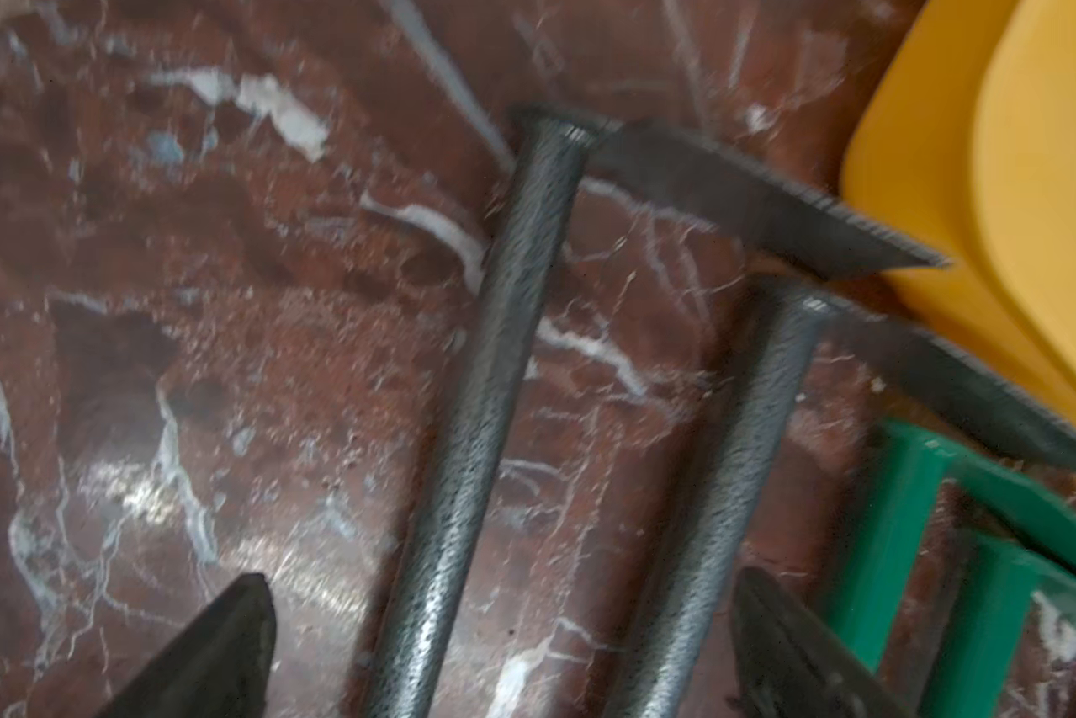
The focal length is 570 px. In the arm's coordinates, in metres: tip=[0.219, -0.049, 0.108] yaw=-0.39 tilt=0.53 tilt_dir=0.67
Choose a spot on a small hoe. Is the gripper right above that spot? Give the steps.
Small hoe: pixel (484, 388)
Where the gripper would land: (418, 429)
Gap right in the picture ≈ 0.017 m
Gap up in the picture ≈ 0.018 m
Picture right, in the arm's axes = (cos(yaw), sin(yaw)) = (cos(-0.39), sin(-0.39)) = (0.925, -0.380)
Picture up, in the arm's axes = (-sin(yaw), cos(yaw)) = (0.380, 0.925)
Move = gap right × picture right + gap up × picture up = 0.017 × (0.925, -0.380) + 0.018 × (0.380, 0.925) = (0.023, 0.010) m
Target = tip + move = (0.219, -0.049) + (0.023, 0.010) = (0.242, -0.039) m
Length of the move = √(0.023² + 0.010²) = 0.025 m
Lined up (within 0.02 m)? 0.025 ≥ 0.02, so no
